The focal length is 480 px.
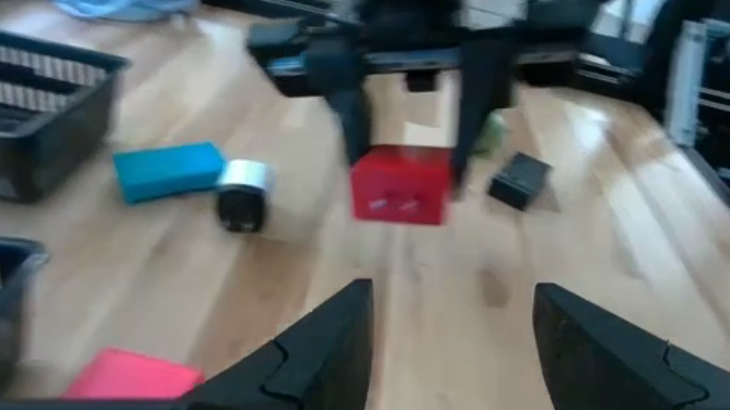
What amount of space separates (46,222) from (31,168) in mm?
30

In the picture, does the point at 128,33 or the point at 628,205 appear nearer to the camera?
the point at 628,205

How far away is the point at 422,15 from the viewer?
25.3 centimetres

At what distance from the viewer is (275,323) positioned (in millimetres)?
247

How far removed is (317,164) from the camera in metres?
0.37

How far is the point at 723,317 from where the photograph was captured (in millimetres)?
302

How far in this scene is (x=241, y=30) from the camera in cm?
57.1

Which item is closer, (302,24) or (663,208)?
(302,24)

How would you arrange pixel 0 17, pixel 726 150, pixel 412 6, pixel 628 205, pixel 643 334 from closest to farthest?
pixel 643 334 → pixel 412 6 → pixel 628 205 → pixel 0 17 → pixel 726 150

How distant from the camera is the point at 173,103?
1.341ft

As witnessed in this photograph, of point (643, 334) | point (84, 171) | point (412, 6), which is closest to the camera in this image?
point (643, 334)

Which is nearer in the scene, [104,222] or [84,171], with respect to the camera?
[104,222]

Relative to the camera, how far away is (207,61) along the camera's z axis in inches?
19.18

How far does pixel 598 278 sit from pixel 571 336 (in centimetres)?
26.4

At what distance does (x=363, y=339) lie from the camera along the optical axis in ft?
0.29

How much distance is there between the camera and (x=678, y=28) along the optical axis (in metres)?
0.54

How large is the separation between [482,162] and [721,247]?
0.21m

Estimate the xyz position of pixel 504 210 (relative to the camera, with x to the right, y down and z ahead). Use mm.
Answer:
(108, 4, 363)

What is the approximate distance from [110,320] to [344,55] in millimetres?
170

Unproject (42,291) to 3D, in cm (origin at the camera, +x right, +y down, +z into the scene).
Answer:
(-15.4, 4.2, 24.2)

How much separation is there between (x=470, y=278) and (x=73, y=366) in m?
0.21

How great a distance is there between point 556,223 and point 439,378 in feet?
0.60

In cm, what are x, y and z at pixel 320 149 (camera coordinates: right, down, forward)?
(-3.4, -4.4, 38.9)
